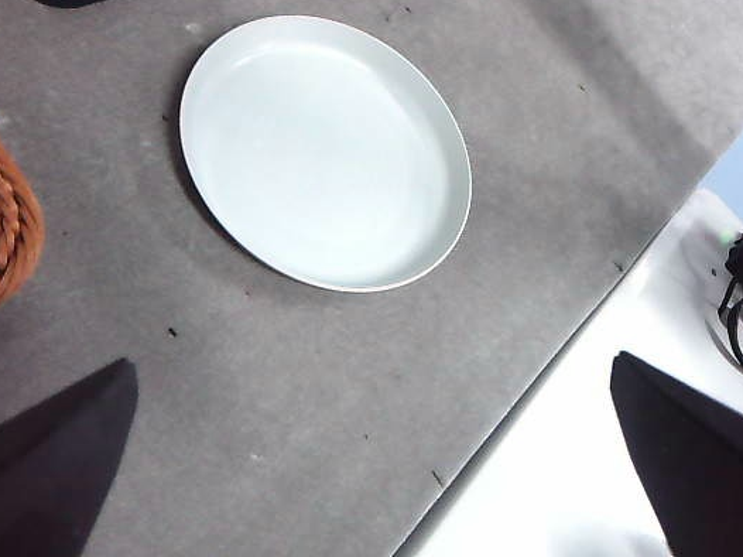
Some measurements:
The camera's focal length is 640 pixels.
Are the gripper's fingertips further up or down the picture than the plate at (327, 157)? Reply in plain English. In the picture, the gripper's fingertips appear further down.
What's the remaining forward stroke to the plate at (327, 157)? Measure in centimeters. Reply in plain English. I'd say 28.0 cm.
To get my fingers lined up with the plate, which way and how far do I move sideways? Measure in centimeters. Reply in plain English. 3.2 cm left.
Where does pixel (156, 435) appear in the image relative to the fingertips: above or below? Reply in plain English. Pixel (156, 435) appears below the fingertips in the image.
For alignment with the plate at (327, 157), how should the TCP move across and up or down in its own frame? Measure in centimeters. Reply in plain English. The gripper should go 3.2 cm left and 3.3 cm down.
